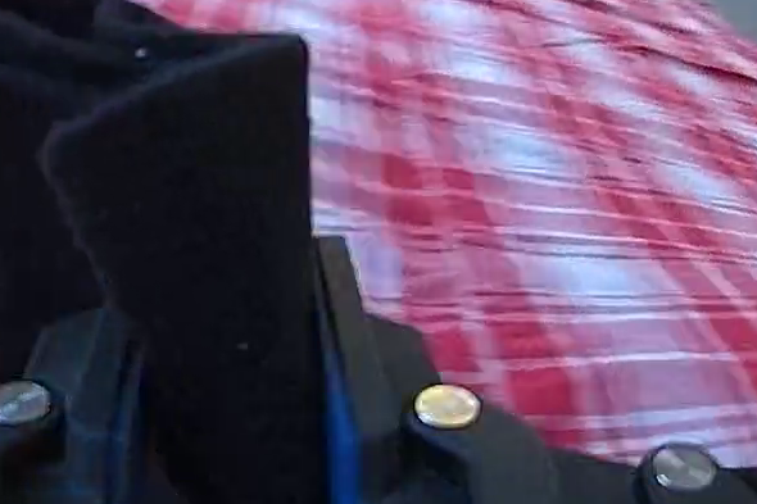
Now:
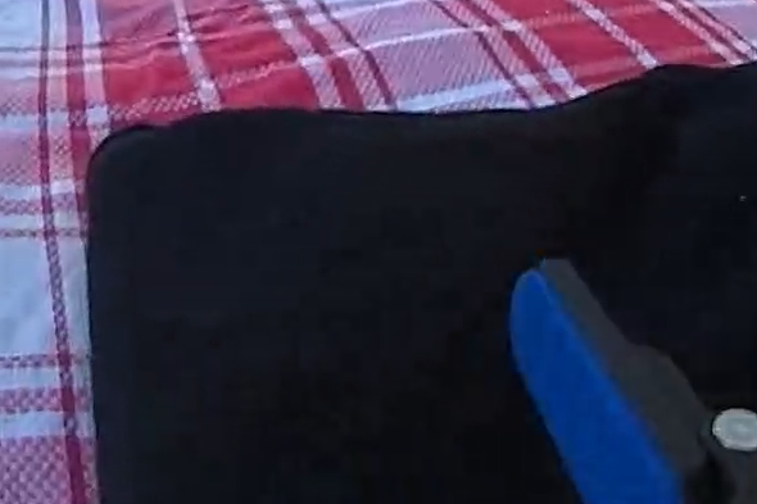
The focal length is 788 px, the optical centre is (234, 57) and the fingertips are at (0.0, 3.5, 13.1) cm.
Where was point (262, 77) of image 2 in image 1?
[533, 370]
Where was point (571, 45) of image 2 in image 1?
out of view
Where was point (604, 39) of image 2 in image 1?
out of view
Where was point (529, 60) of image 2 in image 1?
[734, 391]
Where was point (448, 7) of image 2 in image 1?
[674, 327]
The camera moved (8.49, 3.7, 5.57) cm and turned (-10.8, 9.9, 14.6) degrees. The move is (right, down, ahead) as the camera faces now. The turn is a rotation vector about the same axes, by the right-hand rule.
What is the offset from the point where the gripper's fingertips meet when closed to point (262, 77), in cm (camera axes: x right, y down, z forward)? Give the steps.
Same point in image 1: (533, 370)
Lens distortion: too large to triangulate
Depth ≈ 28.6 cm
Right of the camera = (x - centre x) × depth / focal length = (262 - 234) × 28.6 / 788 = 1.0 cm
Down from the camera = (y - centre y) × depth / focal length = (77 - 57) × 28.6 / 788 = 0.7 cm
Offset = (right, down, depth) - fingertips = (1.0, 0.7, 28.6) - (0.0, 3.5, 13.1) = (1.0, -2.8, 15.5) cm
Between the fingers? no
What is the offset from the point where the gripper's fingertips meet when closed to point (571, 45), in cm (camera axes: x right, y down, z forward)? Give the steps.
Same point in image 1: out of view, so can't triangulate
Depth ≈ 28.3 cm
Right of the camera ≈ 12.9 cm
Down from the camera ≈ -0.5 cm
Offset = (right, down, depth) - fingertips = (12.9, -0.5, 28.3) - (0.0, 3.5, 13.1) = (12.9, -4.0, 15.2) cm
Between the fingers? no
